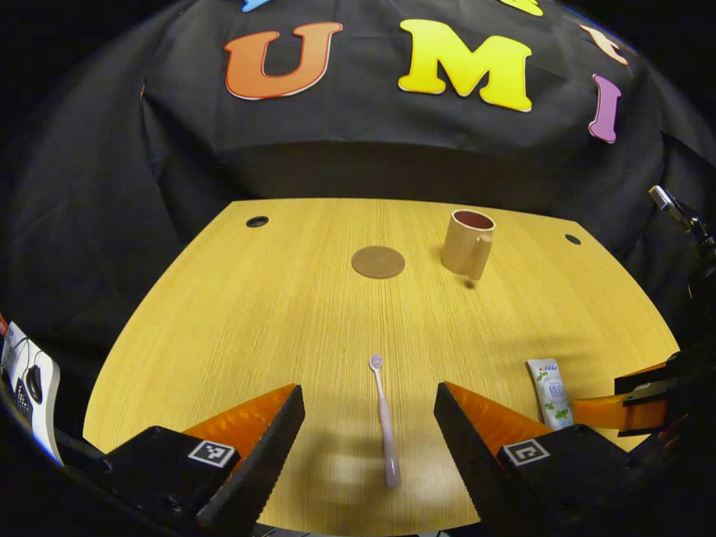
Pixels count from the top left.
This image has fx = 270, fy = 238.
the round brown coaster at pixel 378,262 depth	0.394 meters
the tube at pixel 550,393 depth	0.190 meters
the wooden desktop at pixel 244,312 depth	0.309 meters
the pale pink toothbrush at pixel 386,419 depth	0.194 meters
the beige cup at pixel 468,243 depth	0.331 meters
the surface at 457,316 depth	0.305 meters
